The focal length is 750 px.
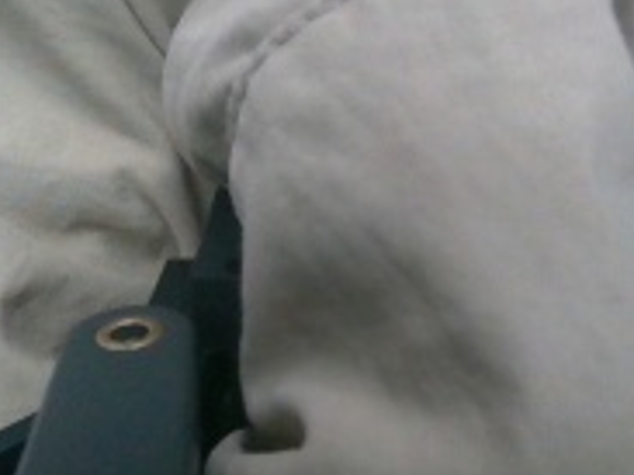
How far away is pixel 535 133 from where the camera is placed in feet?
0.229

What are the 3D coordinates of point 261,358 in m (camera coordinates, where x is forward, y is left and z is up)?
(0.075, 0.005, -0.012)

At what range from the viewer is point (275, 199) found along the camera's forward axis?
7.5cm

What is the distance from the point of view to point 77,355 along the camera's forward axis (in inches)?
3.05

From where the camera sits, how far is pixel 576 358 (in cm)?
6.3

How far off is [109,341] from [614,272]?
2.05 inches

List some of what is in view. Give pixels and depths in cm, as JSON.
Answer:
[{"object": "garment", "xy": [438, 188], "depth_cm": 6.8}]

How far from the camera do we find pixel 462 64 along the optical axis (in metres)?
0.072

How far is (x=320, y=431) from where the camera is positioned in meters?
0.067

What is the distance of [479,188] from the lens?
6.8 cm

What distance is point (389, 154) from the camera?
7.1 cm

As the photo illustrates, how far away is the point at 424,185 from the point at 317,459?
2.6cm

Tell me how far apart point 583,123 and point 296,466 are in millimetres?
42

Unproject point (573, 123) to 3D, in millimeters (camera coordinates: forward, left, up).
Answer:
(71, -24, 11)
